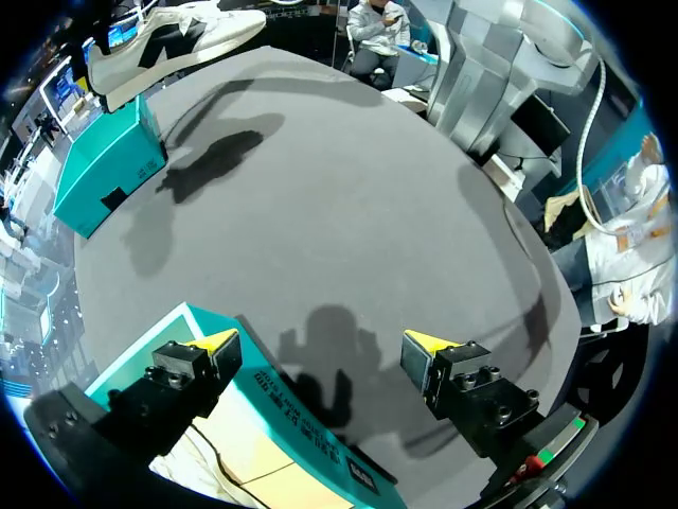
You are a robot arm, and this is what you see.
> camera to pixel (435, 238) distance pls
35.6 centimetres.
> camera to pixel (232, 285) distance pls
30.3 centimetres.
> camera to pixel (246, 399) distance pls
13.4 centimetres.
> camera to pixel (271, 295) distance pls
30.4 centimetres.
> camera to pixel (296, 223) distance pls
34.8 centimetres.
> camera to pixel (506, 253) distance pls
35.7 centimetres.
